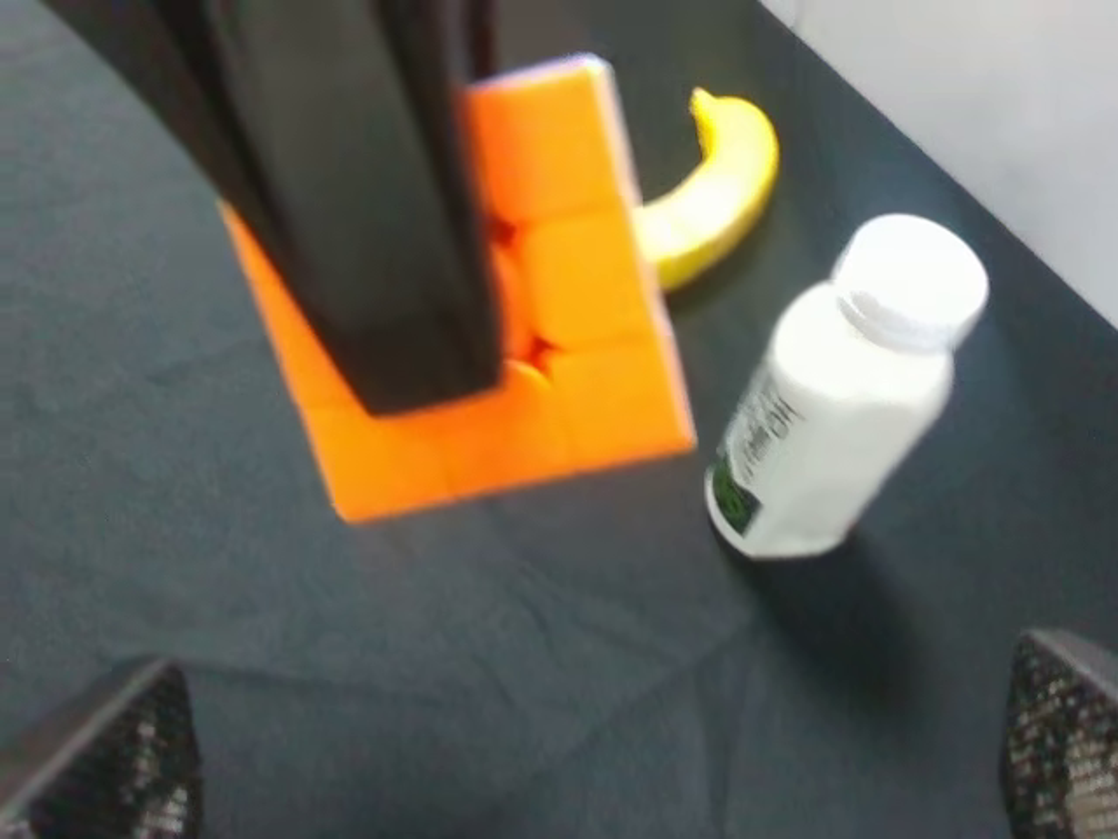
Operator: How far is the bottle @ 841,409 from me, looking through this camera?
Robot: I'd estimate 331 mm.
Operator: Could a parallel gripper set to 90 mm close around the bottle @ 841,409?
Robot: Yes
